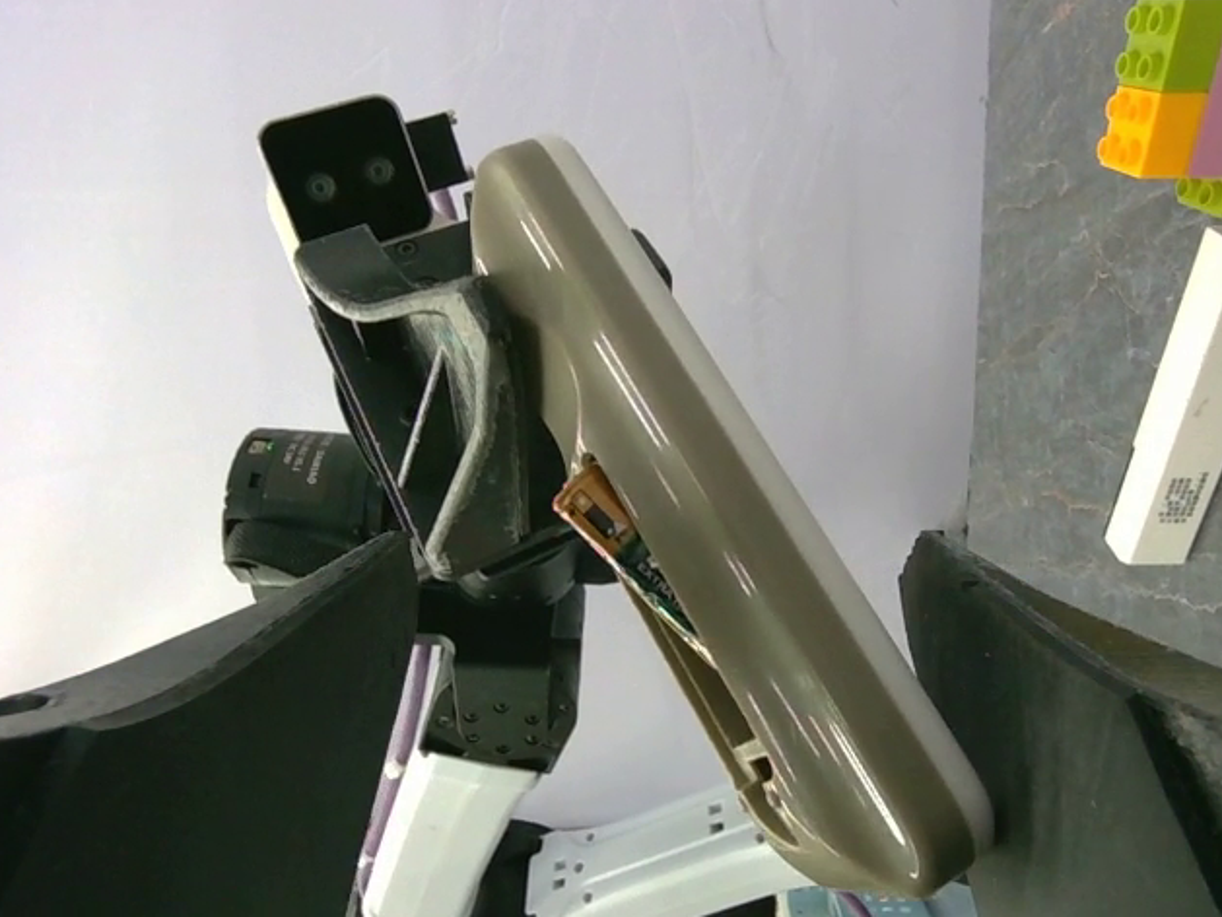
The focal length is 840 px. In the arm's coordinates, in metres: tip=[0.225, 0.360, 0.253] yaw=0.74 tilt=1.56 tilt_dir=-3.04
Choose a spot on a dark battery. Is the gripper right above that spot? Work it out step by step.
Dark battery: pixel (655, 577)
Spot straight below the gripper: right of the picture
Offset right in the picture: about 0.021 m, after correcting for the viewing angle (in raw pixels, the point is left of the landing spot)
Offset up in the picture: about 0.002 m
Picture right, in the arm's axes = (cos(yaw), sin(yaw)) = (cos(0.74), sin(0.74)) = (0.738, 0.674)
Picture up, in the arm's axes = (-sin(yaw), cos(yaw)) = (-0.674, 0.738)
Move = offset right * picture right + offset up * picture up = 0.021 * (0.738, 0.674) + 0.002 * (-0.674, 0.738) = (0.014, 0.016) m
Target = tip + move = (0.225, 0.360) + (0.014, 0.016) = (0.239, 0.376) m
Length of the move = sqrt(0.014^2 + 0.016^2) = 0.021 m
Lined up (within 0.02 m)? 0.021 >= 0.02, so no
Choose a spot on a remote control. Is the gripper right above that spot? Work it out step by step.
Remote control: pixel (706, 490)
Spot straight below the gripper: right of the picture
Offset right in the picture: about 0.028 m, after correcting for the viewing angle (in raw pixels, the point is left of the landing spot)
Offset up in the picture: about 0.019 m
Picture right, in the arm's axes = (cos(yaw), sin(yaw)) = (cos(0.74), sin(0.74)) = (0.738, 0.674)
Picture up, in the arm's axes = (-sin(yaw), cos(yaw)) = (-0.674, 0.738)
Move = offset right * picture right + offset up * picture up = 0.028 * (0.738, 0.674) + 0.019 * (-0.674, 0.738) = (0.008, 0.033) m
Target = tip + move = (0.225, 0.360) + (0.008, 0.033) = (0.233, 0.393) m
Length of the move = sqrt(0.008^2 + 0.033^2) = 0.034 m
Lined up (within 0.02 m)? 0.034 >= 0.02, so no
